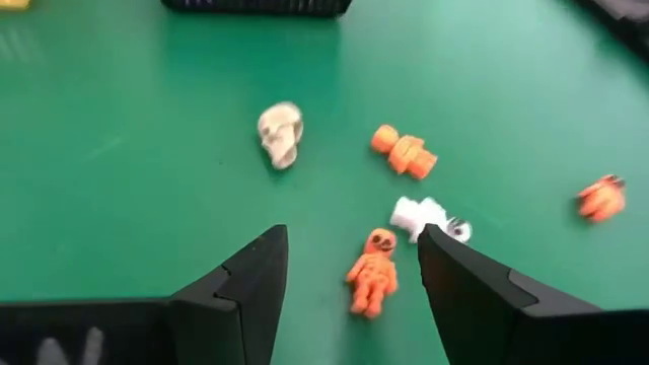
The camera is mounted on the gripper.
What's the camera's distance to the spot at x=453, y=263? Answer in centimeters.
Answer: around 8.2 cm
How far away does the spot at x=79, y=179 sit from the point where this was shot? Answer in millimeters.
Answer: around 145 mm
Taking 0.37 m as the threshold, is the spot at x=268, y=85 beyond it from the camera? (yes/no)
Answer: no
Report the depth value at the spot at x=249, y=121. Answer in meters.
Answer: around 0.181 m
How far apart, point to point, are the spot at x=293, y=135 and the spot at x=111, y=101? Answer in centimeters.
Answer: around 10.2 cm
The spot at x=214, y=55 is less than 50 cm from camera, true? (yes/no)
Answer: yes
